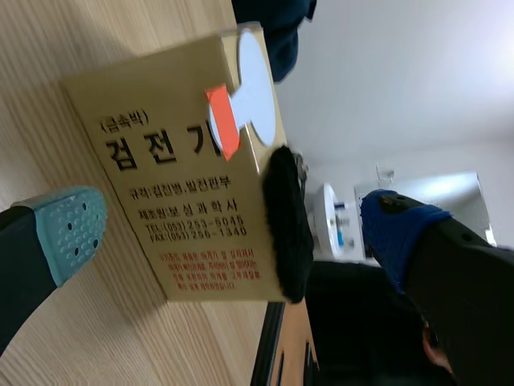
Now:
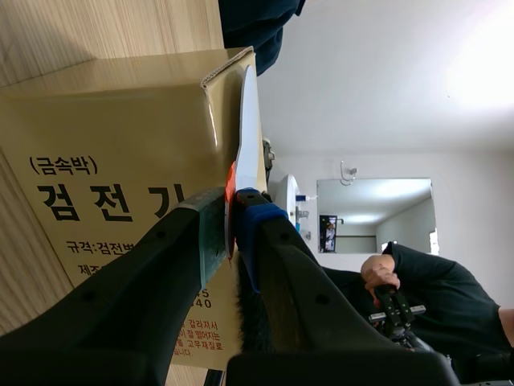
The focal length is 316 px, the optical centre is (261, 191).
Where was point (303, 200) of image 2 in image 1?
[342, 208]
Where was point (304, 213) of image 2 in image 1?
[345, 221]
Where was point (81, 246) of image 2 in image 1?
[140, 193]
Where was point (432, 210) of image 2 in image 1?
[483, 206]
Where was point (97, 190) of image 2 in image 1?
[149, 137]
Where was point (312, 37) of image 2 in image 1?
[330, 44]
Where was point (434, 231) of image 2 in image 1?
[489, 228]
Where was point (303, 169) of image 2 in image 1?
[338, 177]
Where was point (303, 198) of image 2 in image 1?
[341, 206]
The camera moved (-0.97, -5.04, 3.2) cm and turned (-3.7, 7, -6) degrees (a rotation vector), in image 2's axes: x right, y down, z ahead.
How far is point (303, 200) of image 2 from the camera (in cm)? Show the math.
In image 1: (342, 208)
Lens distortion: small
Corrected for the turn = (342, 208) rotated by (3.7, -7, 6) degrees = (301, 194)
Shift in y = 194 - 200 = -6 px, too small to triangulate
Depth ~ 261.2 cm
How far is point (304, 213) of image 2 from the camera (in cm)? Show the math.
In image 1: (345, 221)
Lens distortion: small
Corrected for the turn = (345, 221) rotated by (3.7, -7, 6) degrees = (302, 206)
Shift in y = 206 - 213 = -7 px, too small to triangulate
Depth ~ 257.4 cm
